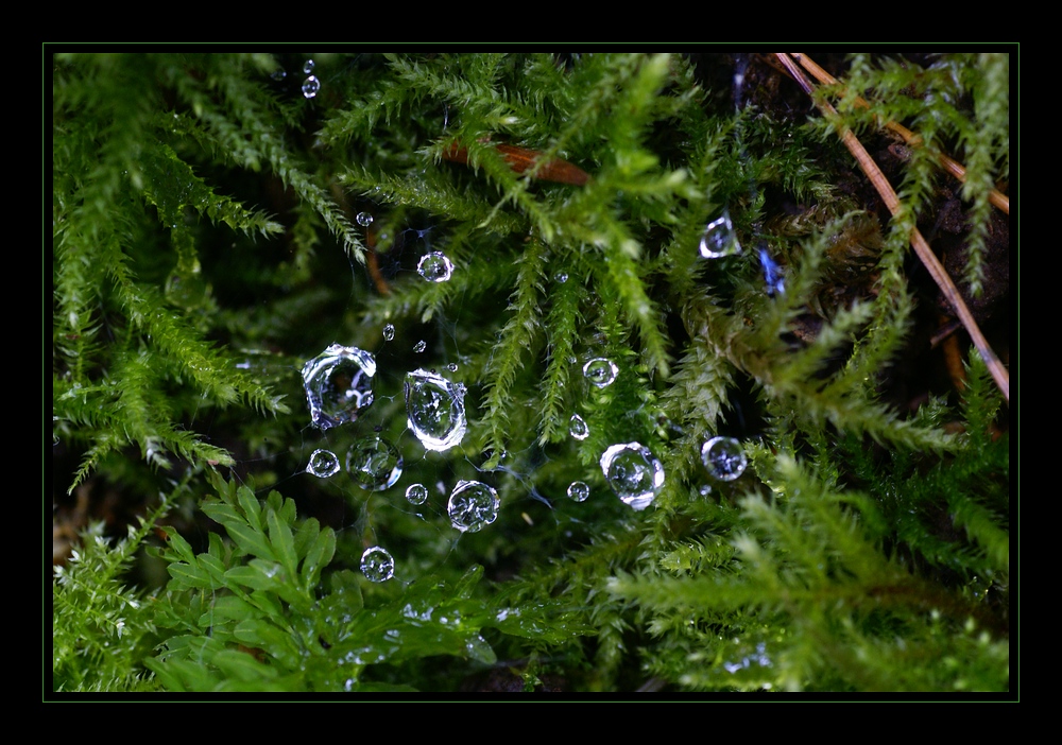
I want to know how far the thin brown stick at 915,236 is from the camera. 5.1cm.
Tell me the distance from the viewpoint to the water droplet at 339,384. 5.6cm.
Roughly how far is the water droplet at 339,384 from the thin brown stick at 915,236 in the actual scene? 4.1cm.
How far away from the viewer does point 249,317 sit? 6.2cm.
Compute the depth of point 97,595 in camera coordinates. 5.8cm.
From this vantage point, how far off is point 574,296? 5.4cm.
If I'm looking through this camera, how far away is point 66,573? 5.9cm.
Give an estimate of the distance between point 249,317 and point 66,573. 2.4cm.
